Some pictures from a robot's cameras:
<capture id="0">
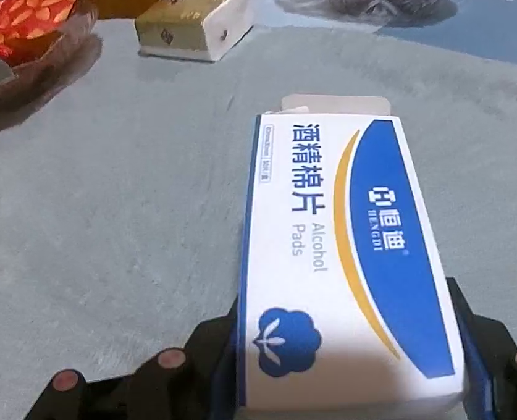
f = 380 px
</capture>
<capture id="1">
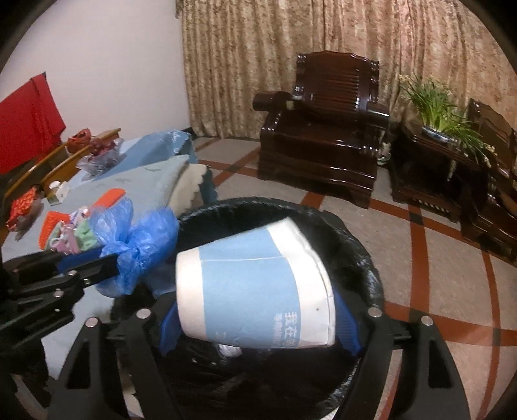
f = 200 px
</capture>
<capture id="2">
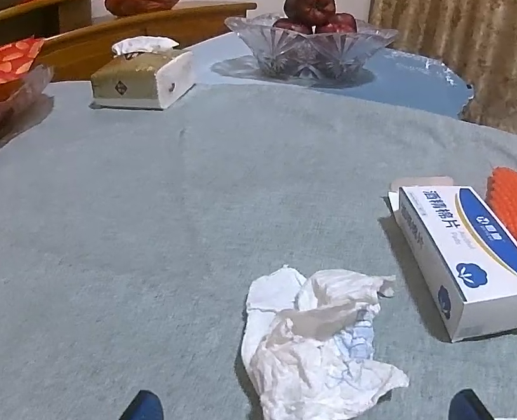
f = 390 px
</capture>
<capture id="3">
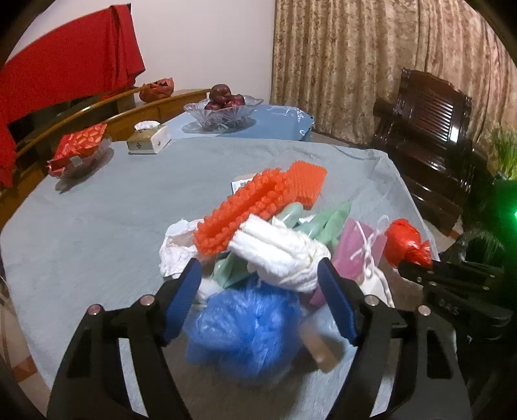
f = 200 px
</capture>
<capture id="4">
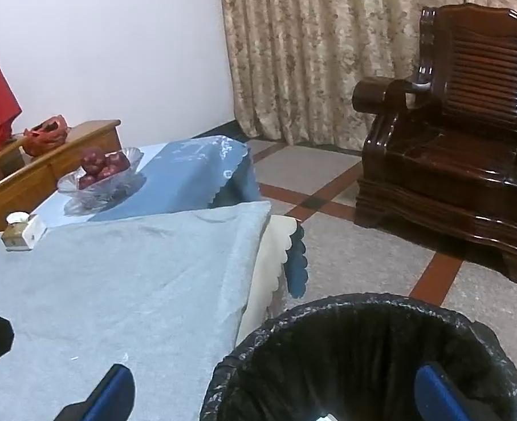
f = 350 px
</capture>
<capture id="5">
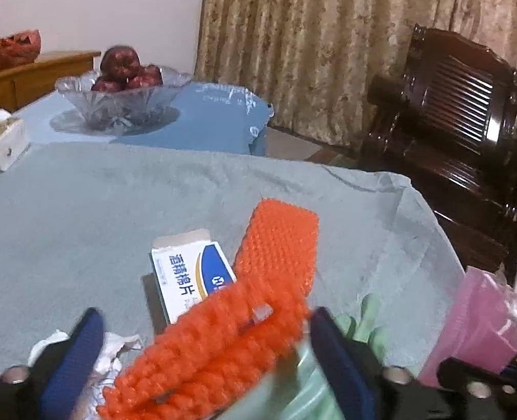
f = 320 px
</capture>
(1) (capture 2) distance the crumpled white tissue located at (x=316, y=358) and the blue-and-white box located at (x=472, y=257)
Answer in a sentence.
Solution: It comes to 10.3 centimeters.
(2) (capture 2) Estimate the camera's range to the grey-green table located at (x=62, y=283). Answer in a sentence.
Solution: It's roughly 21.8 centimeters from the lens.
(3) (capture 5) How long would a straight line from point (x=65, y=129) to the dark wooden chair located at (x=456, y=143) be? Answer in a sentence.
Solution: They're about 174.3 centimeters apart.
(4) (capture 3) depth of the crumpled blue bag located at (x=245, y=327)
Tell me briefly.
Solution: Roughly 13.4 centimeters.
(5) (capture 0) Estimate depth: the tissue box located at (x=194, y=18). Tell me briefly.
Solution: Roughly 35.0 centimeters from the viewpoint.
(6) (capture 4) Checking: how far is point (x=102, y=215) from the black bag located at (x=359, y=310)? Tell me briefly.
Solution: Around 70.0 centimeters, point to point.
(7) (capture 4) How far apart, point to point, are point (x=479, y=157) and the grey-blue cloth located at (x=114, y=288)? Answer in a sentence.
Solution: The distance is about 133.0 centimeters.
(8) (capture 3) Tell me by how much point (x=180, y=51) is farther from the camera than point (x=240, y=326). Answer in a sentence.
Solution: Point (x=180, y=51) is farther by 106.1 centimeters.
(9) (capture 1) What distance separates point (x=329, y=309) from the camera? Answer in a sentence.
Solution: Point (x=329, y=309) sits about 8.4 centimeters away.
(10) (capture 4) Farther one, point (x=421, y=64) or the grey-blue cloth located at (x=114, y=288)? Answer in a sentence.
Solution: The more distant is point (x=421, y=64).
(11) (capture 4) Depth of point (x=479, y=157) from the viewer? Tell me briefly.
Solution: Roughly 118.2 centimeters.
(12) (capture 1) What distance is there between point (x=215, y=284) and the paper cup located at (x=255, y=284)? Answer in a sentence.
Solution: It's about 1.8 centimeters.
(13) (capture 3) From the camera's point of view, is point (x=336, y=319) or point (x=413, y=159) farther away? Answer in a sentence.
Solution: My answer is point (x=413, y=159).
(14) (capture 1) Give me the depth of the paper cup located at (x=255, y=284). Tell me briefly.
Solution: 8.6 centimeters, roughly.
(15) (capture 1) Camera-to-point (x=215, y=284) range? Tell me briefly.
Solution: Approximately 8.4 centimeters.
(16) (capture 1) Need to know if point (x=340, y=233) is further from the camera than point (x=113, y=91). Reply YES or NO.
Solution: NO
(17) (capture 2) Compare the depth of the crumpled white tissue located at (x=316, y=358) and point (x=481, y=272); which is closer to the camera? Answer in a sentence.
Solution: The crumpled white tissue located at (x=316, y=358) is closer.
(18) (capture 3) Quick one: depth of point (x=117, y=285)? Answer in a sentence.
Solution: The camera is 19.1 centimeters from point (x=117, y=285).
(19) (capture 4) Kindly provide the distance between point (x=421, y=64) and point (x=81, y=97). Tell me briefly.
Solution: Best guess: 188.6 centimeters.
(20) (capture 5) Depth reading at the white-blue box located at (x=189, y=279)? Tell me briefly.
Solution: Maybe 21.0 centimeters.
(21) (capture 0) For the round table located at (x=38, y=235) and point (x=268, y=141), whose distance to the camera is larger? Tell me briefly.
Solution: Looks like the round table located at (x=38, y=235).
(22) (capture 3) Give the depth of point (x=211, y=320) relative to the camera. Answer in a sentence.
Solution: I'd say 13.3 centimeters.
